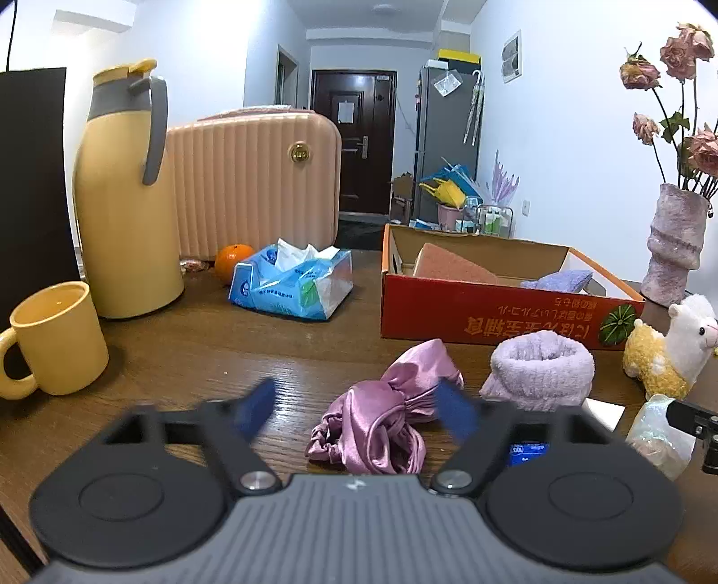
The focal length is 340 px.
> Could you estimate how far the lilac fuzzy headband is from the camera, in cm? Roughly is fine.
Close to 22 centimetres.
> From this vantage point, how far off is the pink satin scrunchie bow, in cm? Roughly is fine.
The camera is 18 centimetres from the pink satin scrunchie bow.
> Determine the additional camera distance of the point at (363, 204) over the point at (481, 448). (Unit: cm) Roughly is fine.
Roughly 464 centimetres farther from the camera.
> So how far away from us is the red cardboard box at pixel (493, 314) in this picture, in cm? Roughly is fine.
The camera is 32 centimetres from the red cardboard box at pixel (493, 314).
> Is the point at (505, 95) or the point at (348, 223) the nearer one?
The point at (348, 223) sits closer.
